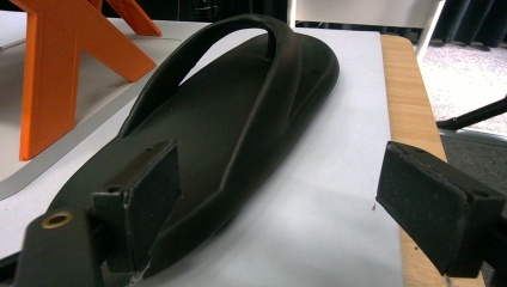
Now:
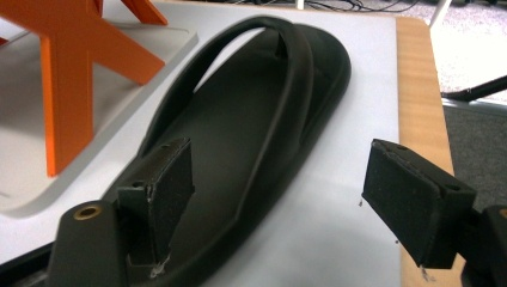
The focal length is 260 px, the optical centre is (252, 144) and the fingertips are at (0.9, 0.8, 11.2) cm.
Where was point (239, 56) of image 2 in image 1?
[229, 57]
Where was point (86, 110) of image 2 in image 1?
[69, 97]
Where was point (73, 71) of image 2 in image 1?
[59, 52]
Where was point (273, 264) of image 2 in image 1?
[257, 252]
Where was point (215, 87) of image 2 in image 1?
[203, 81]
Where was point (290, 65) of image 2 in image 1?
[278, 53]
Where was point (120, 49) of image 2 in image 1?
[111, 42]
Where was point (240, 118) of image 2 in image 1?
[227, 108]
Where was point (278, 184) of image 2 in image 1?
[264, 161]
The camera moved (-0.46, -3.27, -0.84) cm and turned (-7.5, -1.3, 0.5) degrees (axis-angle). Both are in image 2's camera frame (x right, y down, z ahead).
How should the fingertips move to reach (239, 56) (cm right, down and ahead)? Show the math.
Same point in image 1: (229, 57)
Lens distortion: small
With the camera's turn undone = (229, 57) rotated by (7.5, 1.3, -0.5) degrees = (233, 18)
Disparity in y = 18 − 56 = -38 px
Pixels from centre = 18 − 144 = -126 px
Depth = (focal length × move down − pixels from centre × move ahead) / disparity = (260 × (-3.27) − (-126) × (-0.84)) / (-38) = (-850.2 − 105.84) / (-38) = -956.04 / (-38) = 25.2 cm
Right of the camera = (x − centre x) × depth / focal length = (239 − 252) × 25.2 / 260 = -1.3 cm
Down from the camera = (y − centre y) × depth / focal length = (56 − 144) × 25.2 / 260 = -8.5 cm
From the fingertips = (right, down, depth) − fingertips = (-1.3, -8.5, 25.2) − (0.9, 0.8, 11.2) = (-2.2, -9.3, 14.0) cm
If I closed now, would that point be between the fingertips? no
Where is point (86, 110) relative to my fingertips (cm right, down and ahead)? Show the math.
Same point in image 1: (69, 97)
Lens distortion: small
With the camera's turn undone = (69, 97) rotated by (7.5, 1.3, -0.5) degrees = (71, 63)
Disparity in y = 63 − 110 = -47 px
Pixels from centre = 63 − 144 = -81 px
Depth = (focal length × move down − pixels from centre × move ahead) / disparity = (260 × (-3.27) − (-81) × (-0.84)) / (-47) = (-850.2 − 68.04) / (-47) = -918.24 / (-47) = 19.5 cm
Right of the camera = (x − centre x) × depth / focal length = (86 − 252) × 19.5 / 260 = -12.4 cm
Down from the camera = (y − centre y) × depth / focal length = (110 − 144) × 19.5 / 260 = -2.5 cm
From the fingertips = (right, down, depth) − fingertips = (-12.4, -2.5, 19.5) − (0.9, 0.8, 11.2) = (-13.3, -3.3, 8.3) cm
If I closed now, would that point be between the fingertips? no
